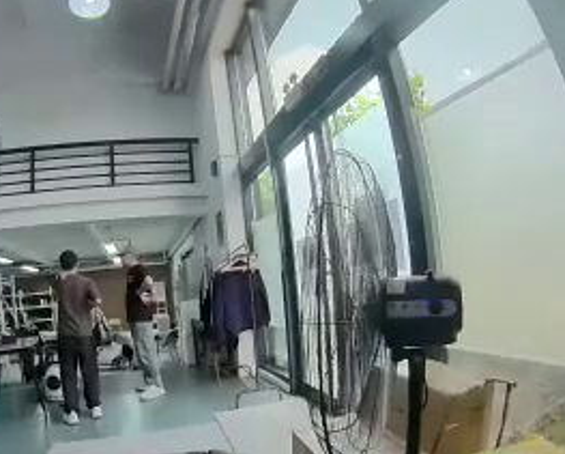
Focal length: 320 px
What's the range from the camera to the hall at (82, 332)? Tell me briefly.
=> The camera is separated from the hall at (82, 332) by 2.5 m.
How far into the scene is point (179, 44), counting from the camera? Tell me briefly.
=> Point (179, 44) has a depth from the camera of 4.5 m.
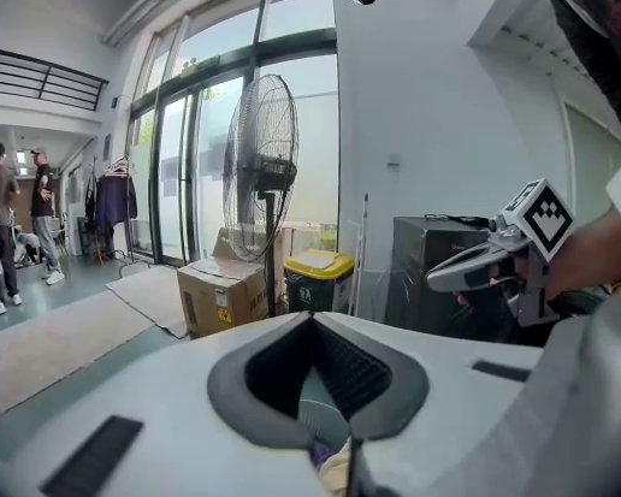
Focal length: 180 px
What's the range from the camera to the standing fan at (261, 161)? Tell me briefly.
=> The camera is separated from the standing fan at (261, 161) by 0.7 m.
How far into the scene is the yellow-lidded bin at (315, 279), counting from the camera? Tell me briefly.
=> The yellow-lidded bin at (315, 279) has a depth from the camera of 1.0 m.
